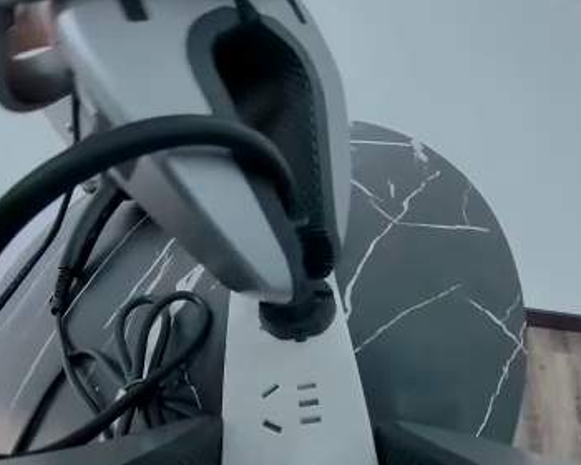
> Which is the far one, the point at column 497, row 304 or the power strip at column 296, row 429?
the point at column 497, row 304
> Work out whether the point at column 241, row 318 or the point at column 180, row 93 is the more distant one.
the point at column 241, row 318
> Calculate the distance from the point at column 497, row 304 to the power strip at column 296, row 429. Use m.
0.120 m
> Distance of the point at column 351, row 73 from the lens in m?
0.466 m
> distance camera the point at column 214, row 349
Use m.
0.131 m
> Of the two, the point at column 145, row 241 and the point at column 357, row 332, which one is farther back?
the point at column 145, row 241
> How far is it from the point at column 357, row 332 over to the point at column 214, row 349 in m?
0.082 m
